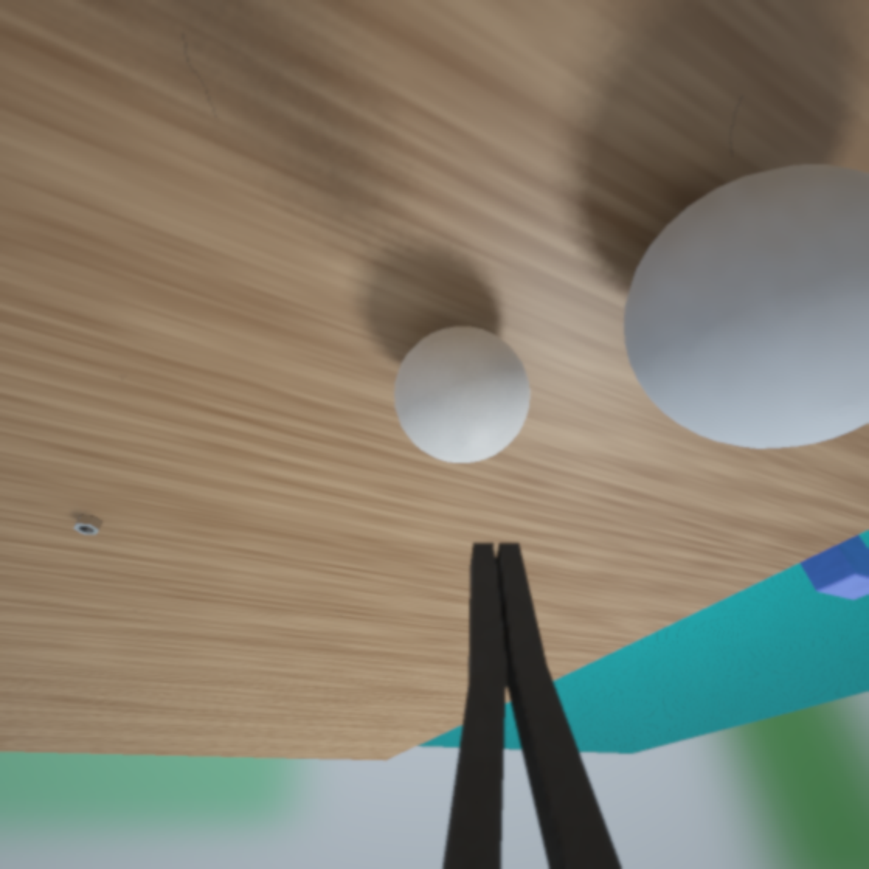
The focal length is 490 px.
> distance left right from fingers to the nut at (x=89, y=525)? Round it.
left by 7 in
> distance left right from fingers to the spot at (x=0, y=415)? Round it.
left by 7 in
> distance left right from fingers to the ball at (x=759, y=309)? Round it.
right by 2 in
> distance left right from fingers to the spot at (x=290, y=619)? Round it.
left by 4 in
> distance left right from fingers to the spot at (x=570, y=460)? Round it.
right by 2 in
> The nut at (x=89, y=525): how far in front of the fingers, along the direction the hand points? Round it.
3 in
